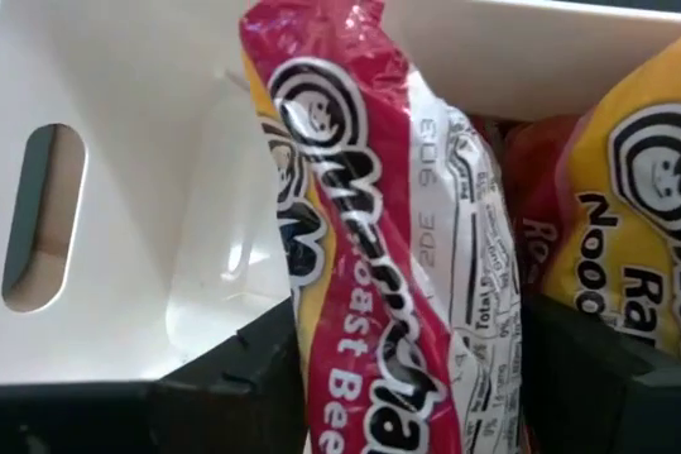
The sideways correction needed to align the end effector with the white-maroon noodle packet at (384, 253) is 0.4 in left.
Taken left-right from the claw, the yellow-orange packet at (675, 216) is located 1.5 in right.
